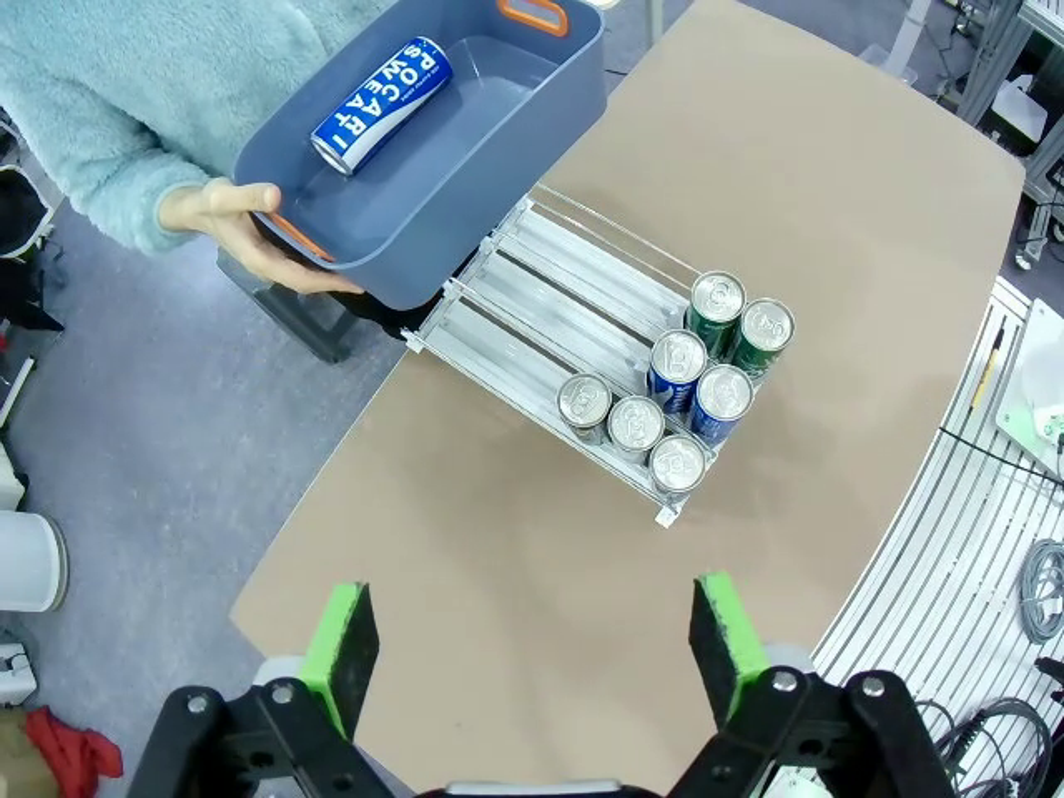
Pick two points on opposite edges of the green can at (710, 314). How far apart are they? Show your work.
Physical size ≈ 4.7 cm
Opposite edges: (689, 308), (737, 322)
Apparent size = √((737 - 689)² + (322 - 308)²) = 50 px
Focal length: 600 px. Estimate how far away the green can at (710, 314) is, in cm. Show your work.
Distance = focal length · physical size / apparent size = 600 · 4.7 / 50 = 56.4 cm
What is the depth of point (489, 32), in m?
0.496
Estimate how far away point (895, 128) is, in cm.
69.0
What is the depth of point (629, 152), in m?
0.740
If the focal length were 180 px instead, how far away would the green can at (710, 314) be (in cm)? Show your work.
Distance = focal length · physical size / apparent size = 180 · 4.7 / 50 = 16.9 cm
